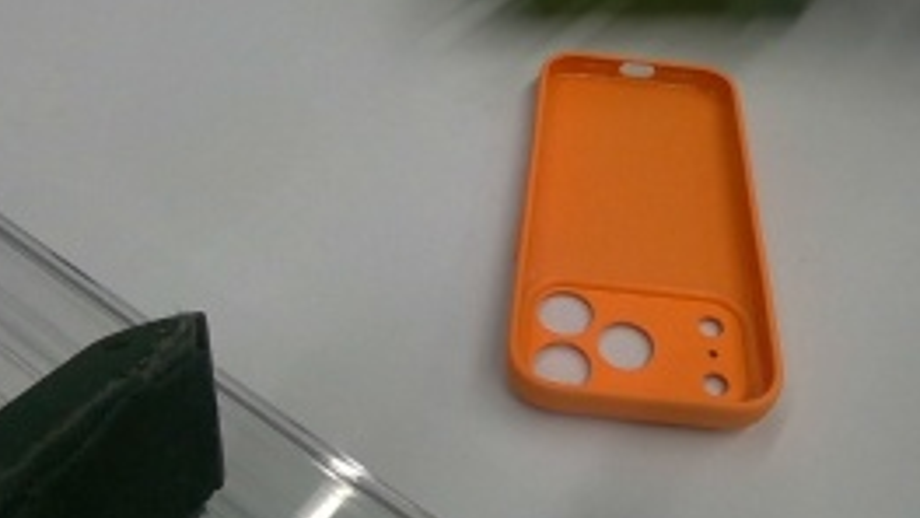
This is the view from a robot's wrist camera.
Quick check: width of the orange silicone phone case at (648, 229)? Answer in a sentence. In reality, the orange silicone phone case at (648, 229) is 7.8 cm wide.
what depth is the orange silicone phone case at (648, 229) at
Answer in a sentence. The z-distance from the camera to the orange silicone phone case at (648, 229) is 25.1 cm.
